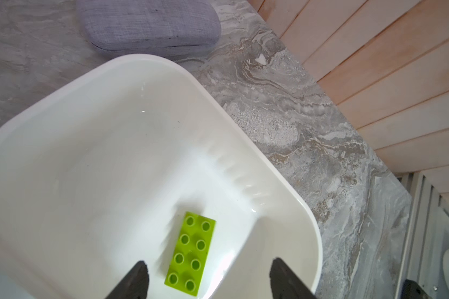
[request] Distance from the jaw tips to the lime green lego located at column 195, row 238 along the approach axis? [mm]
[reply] 59 mm.
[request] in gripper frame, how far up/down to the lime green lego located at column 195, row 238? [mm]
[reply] Down: 41 mm.
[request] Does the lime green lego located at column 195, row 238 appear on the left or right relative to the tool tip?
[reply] Left.
